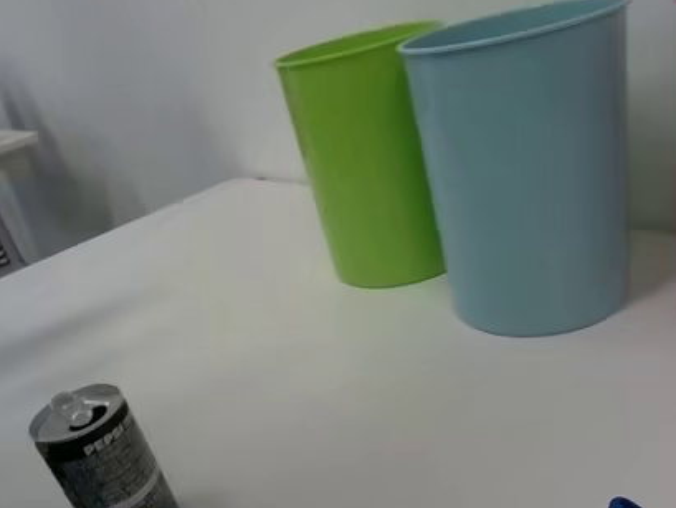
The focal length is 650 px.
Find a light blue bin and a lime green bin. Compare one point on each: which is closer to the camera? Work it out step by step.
Light blue bin: pixel (524, 143), depth: about 43.8 cm
Lime green bin: pixel (352, 121), depth: about 57.1 cm
Compare the depths: 43.8 < 57.1
Closer to the camera: light blue bin
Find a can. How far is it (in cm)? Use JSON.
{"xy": [96, 452], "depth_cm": 34.4}
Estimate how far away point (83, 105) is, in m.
1.62
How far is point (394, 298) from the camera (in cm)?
62.8
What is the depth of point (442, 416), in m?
0.45
